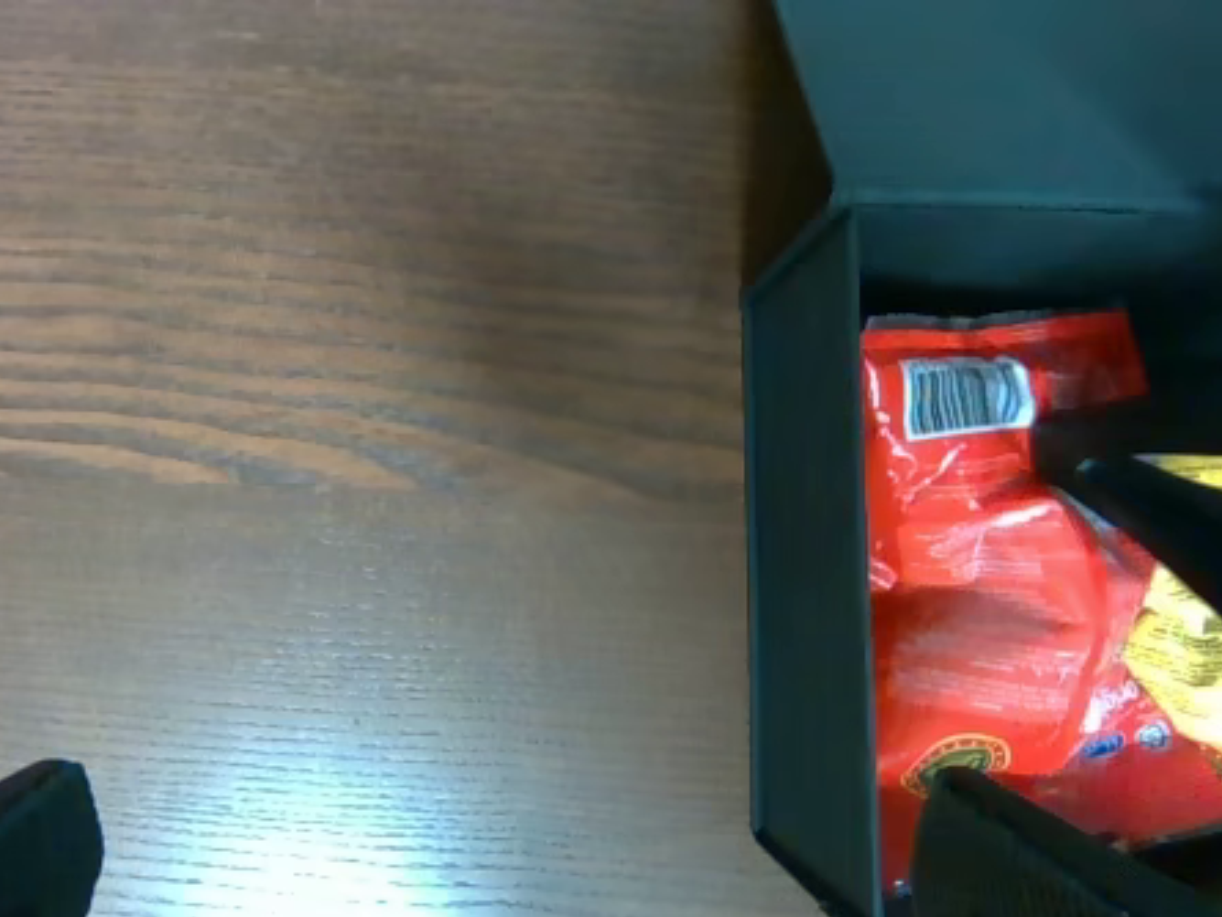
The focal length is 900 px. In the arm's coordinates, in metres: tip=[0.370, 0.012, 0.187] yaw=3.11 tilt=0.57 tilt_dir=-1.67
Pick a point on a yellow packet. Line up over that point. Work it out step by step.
Yellow packet: at (1209, 676)
Where the gripper would land: (468, 664)
Offset right in the image: about 0.207 m
Offset up in the image: about 0.002 m
Image right, in the arm's axes = (cos(yaw), sin(yaw)) = (cos(3.11), sin(3.11)) = (-1.000, 0.032)
Image up, in the arm's axes = (-sin(yaw), cos(yaw)) = (-0.032, -1.000)
Move = offset right * image right + offset up * image up = 0.207 * (-1.000, 0.032) + 0.002 * (-0.032, -1.000) = (-0.207, 0.005) m
Goal = tip + move = (0.370, 0.012) + (-0.207, 0.005) = (0.163, 0.017) m
Length of the move = sqrt((-0.207)^2 + 0.005^2) = 0.207 m
Lined up before moving (within 0.02 m)? 0.207 >= 0.02, so no
